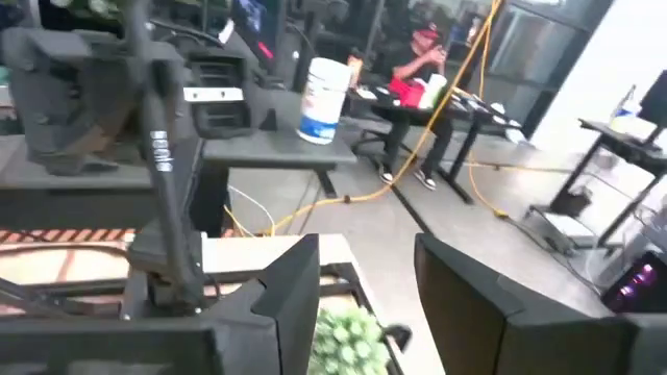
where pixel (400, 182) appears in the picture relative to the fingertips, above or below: above
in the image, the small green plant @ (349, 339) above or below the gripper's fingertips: below
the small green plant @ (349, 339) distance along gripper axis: 282 mm
